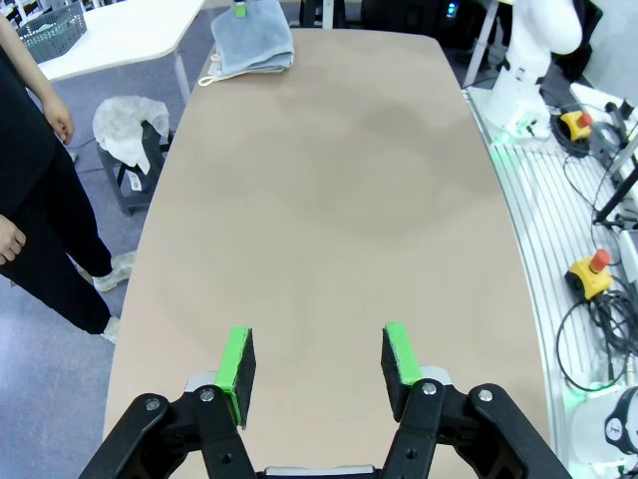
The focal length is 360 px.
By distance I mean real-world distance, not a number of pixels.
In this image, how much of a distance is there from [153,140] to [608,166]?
1654mm

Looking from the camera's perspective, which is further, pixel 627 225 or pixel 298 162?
pixel 627 225

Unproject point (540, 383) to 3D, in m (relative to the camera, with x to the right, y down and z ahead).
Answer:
(0.312, 0.191, 0.412)

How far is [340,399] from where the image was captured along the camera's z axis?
41.3 cm

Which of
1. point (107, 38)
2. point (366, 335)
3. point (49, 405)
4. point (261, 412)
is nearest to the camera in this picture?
point (261, 412)

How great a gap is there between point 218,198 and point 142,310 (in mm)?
215

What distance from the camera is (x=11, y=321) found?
1.31 metres

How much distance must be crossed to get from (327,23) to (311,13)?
2.866 feet

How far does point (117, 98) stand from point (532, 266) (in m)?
1.59

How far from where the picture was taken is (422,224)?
54.2 cm

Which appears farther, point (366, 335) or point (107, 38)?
point (107, 38)

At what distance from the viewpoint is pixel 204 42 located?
2.45 meters

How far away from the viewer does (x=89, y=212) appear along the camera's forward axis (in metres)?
1.04

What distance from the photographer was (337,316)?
1.531ft

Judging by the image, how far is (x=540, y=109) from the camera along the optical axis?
791mm

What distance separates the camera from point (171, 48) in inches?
33.62

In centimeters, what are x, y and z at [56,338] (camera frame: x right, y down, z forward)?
(-118.1, 41.7, 129.4)

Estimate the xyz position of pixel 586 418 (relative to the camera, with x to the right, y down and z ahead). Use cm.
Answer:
(47.4, 30.3, 45.5)

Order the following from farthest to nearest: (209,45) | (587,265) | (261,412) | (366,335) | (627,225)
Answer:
1. (209,45)
2. (627,225)
3. (587,265)
4. (366,335)
5. (261,412)

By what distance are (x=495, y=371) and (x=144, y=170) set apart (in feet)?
4.63

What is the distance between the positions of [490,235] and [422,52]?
21.81 inches

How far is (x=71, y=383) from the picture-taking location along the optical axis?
120.2 centimetres

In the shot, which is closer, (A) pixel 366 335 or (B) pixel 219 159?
(A) pixel 366 335
